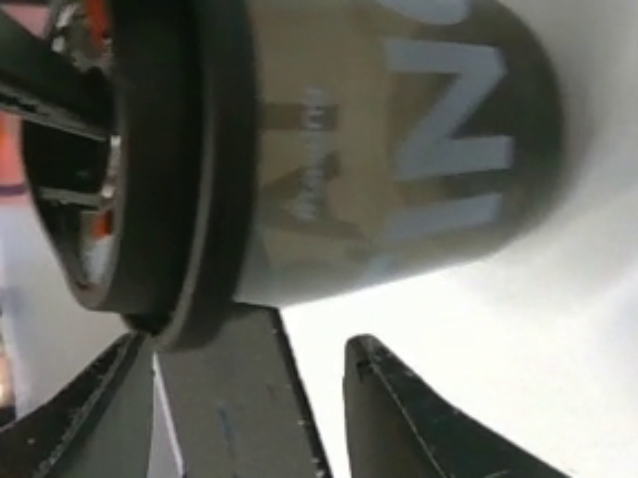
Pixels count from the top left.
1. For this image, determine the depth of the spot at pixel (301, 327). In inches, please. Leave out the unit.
12.4
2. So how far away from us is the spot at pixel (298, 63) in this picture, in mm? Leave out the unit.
150
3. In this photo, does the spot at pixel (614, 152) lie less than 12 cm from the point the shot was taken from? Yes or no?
No
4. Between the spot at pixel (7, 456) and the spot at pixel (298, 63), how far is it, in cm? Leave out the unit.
8.7
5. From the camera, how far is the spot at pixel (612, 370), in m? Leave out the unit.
0.195
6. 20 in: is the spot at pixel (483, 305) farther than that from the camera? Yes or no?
No
